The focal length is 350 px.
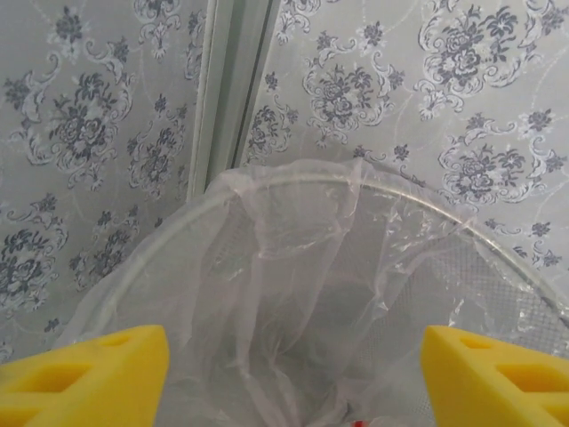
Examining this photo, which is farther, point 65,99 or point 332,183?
point 332,183

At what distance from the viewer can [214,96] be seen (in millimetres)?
267

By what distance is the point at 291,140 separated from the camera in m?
0.303

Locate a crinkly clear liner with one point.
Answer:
(302,267)

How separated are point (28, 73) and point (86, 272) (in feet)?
0.523

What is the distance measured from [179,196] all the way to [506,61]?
27.4 centimetres

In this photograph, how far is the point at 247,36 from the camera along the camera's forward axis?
233mm

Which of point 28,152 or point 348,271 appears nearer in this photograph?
point 28,152

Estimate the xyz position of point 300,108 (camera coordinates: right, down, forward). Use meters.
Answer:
(0.009, -0.085, 0.280)

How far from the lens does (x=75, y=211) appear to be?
205 mm

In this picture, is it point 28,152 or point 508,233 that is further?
point 508,233

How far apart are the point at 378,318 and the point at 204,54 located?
9.21 inches

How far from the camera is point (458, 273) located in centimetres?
23.0

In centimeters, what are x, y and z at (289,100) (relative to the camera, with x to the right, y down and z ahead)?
(0.0, -9.1, 28.0)

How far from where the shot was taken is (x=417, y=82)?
22.9 centimetres

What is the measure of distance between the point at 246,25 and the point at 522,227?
245 millimetres

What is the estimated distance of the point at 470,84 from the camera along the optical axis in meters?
0.216

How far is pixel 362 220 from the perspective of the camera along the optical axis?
0.734 feet
